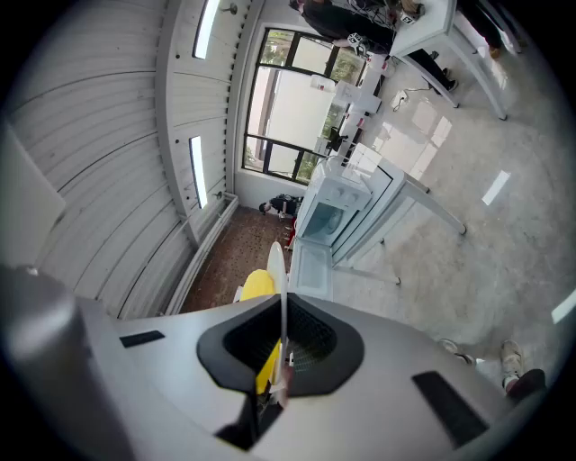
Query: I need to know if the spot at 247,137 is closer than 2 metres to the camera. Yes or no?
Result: no
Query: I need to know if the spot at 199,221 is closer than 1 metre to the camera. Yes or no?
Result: no
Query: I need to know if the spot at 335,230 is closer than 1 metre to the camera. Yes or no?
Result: yes
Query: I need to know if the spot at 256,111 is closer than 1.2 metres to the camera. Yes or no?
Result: no
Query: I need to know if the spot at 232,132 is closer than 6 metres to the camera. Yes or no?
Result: yes
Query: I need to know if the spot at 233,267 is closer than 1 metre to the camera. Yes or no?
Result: no
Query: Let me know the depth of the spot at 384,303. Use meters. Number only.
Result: 1.07
